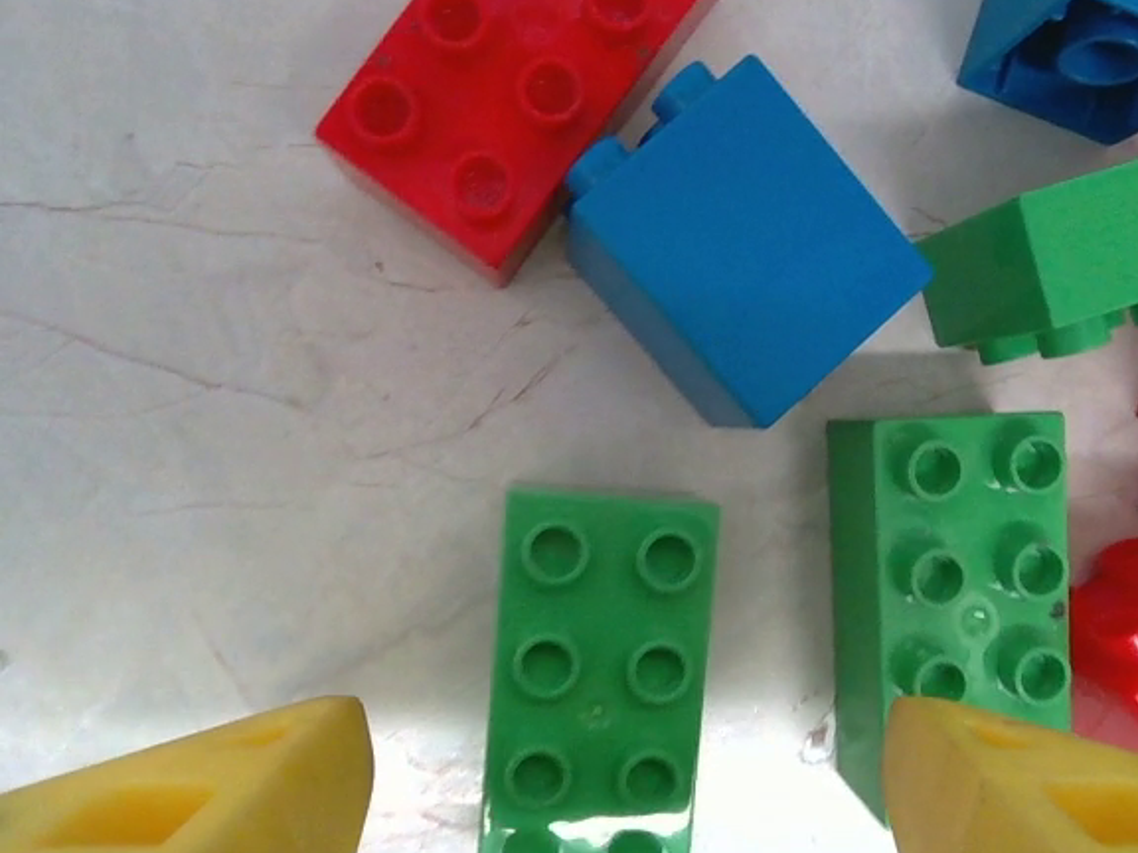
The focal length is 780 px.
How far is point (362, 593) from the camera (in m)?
0.128
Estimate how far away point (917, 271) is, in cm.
10.3
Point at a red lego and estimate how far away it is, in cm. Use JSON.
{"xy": [502, 70], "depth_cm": 10.7}
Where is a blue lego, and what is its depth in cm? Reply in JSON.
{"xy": [731, 237], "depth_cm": 10.0}
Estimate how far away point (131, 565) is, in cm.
12.4
